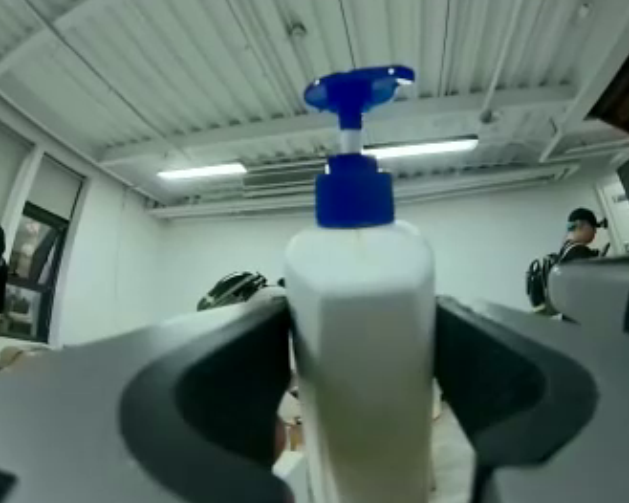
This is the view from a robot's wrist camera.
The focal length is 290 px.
Prompt: Find the depth of the point at 572,142. Report lengths in meters.
Response: 2.42 m

Prompt: Along the optical axis, what's the offset from the point at 498,148 to the point at 232,197 (meters)?
Response: 1.03 m

Prompt: In this image, which is closer: the point at 434,190 or the point at 475,140?
Response: the point at 475,140

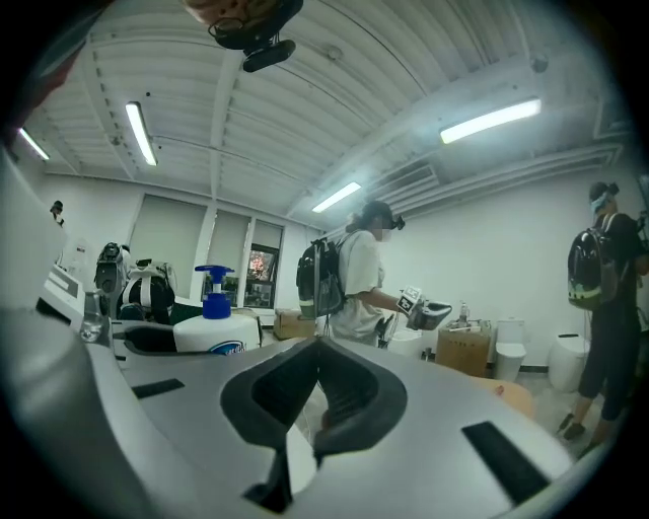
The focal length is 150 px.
Prompt: Find the depth of the point at 263,196. Report lengths in meters.
Response: 2.93 m

Prompt: Along the optical axis, what's the offset from the point at 203,258 to the point at 261,211 (meters)?
Response: 0.71 m

Prompt: In this image, which is closer: the point at 202,286 or the point at 288,242?
Response: the point at 202,286

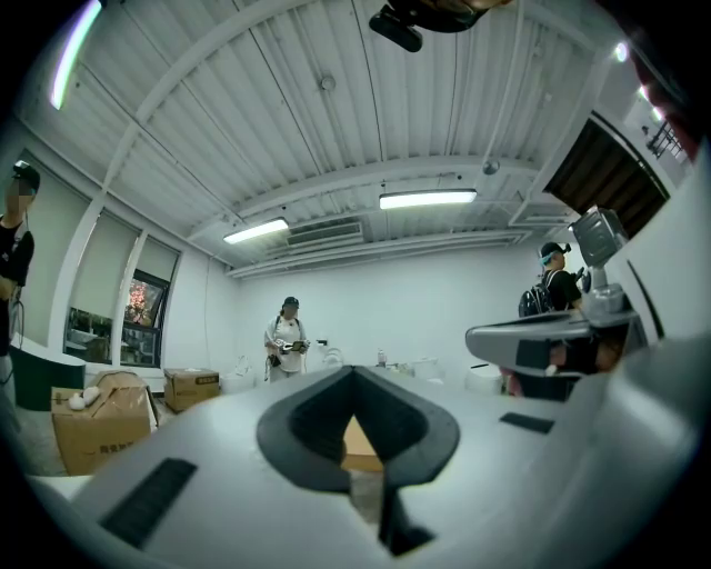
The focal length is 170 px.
Prompt: Find the depth of the point at 234,381. Report lengths in meters.
Response: 2.21 m

Prompt: In this image, which is closer: the point at 459,335 or the point at 443,256?
Response: the point at 459,335

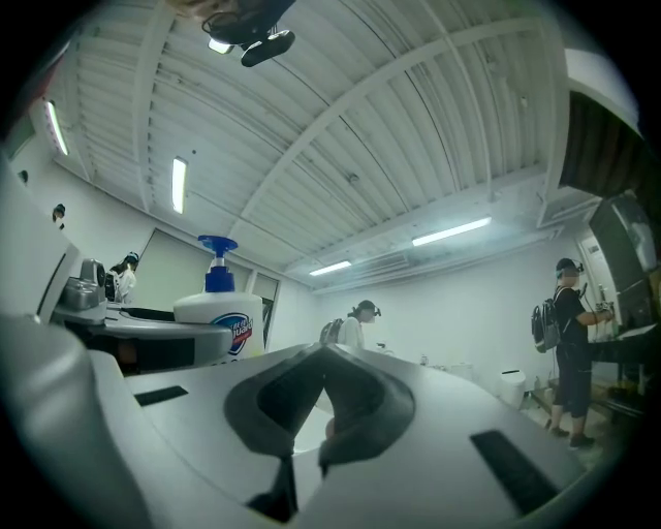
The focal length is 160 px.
Prompt: Find the depth of the point at 410,201. Report lengths in meters.
Response: 1.91 m

Prompt: In this image, which is closer: the point at 404,184 or the point at 391,210?
Response: the point at 404,184

